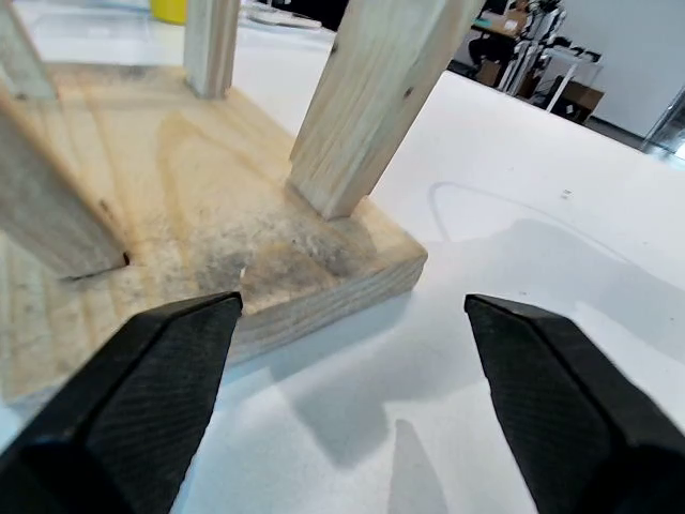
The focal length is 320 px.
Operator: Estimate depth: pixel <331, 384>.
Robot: 11.9 cm.
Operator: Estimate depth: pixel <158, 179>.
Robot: 14.7 cm.
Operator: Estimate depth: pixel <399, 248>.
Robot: 15.4 cm.
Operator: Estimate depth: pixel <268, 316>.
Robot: 10.9 cm.
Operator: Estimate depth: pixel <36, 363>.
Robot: 8.5 cm.
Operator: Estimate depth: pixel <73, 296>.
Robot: 10.0 cm.
